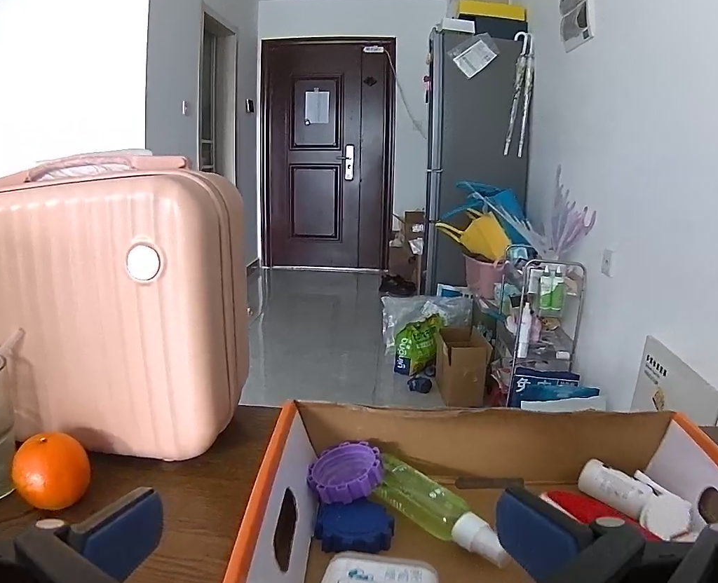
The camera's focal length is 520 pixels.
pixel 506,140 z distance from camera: 2.76 m
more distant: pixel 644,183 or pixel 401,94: pixel 401,94
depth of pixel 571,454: 0.39 m
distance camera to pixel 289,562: 0.27 m
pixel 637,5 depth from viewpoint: 1.32 m
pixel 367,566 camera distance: 0.25 m
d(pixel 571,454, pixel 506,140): 2.65 m
